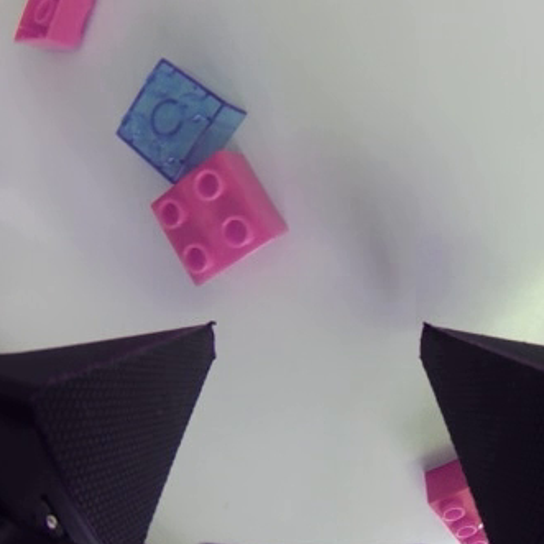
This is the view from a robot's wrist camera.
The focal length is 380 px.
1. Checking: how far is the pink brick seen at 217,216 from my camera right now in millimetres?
107
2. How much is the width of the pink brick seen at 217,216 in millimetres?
33
